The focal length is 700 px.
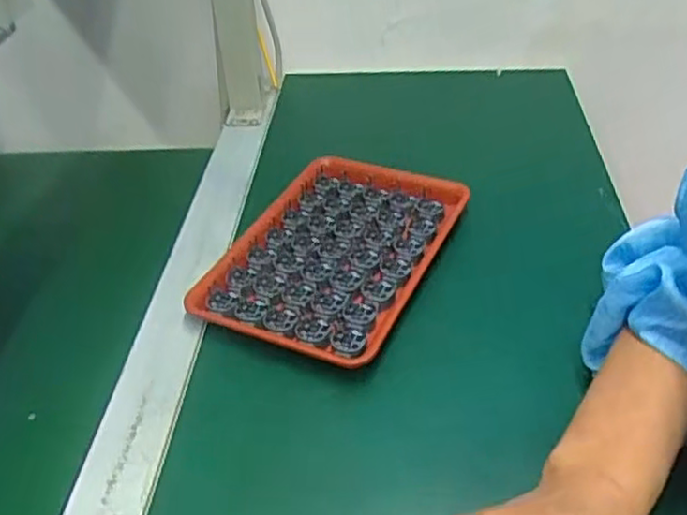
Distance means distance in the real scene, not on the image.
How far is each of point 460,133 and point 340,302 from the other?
0.405m

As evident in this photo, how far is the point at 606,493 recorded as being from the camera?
1.126 feet

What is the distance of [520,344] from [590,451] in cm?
15.2

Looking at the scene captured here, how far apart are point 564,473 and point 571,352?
16.7 cm

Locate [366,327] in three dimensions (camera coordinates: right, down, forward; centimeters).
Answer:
(1.7, 5.1, 51.2)

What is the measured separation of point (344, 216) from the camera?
2.011 feet

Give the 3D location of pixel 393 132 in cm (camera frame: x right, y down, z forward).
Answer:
(6.1, -15.5, 86.4)

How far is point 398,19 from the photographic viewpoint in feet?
2.830

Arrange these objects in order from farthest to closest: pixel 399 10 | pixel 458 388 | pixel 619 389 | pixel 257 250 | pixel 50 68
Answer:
pixel 50 68 > pixel 399 10 > pixel 257 250 > pixel 458 388 > pixel 619 389

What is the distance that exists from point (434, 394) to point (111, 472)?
0.219 m

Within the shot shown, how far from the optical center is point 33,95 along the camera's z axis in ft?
3.190

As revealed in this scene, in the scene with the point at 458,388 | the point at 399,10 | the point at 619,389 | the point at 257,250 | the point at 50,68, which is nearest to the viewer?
the point at 619,389

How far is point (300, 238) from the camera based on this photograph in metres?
0.595

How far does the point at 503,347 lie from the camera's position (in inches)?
19.99

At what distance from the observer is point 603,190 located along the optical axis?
639mm

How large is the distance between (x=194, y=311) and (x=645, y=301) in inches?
12.21

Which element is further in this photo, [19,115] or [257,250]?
[19,115]

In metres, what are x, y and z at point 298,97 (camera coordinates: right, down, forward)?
(-0.055, -0.197, 0.856)

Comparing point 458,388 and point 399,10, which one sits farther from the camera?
point 399,10

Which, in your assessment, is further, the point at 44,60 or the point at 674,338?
the point at 44,60

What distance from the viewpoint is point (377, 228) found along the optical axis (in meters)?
0.603

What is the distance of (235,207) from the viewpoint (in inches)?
26.35

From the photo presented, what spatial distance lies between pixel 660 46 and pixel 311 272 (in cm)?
58.9
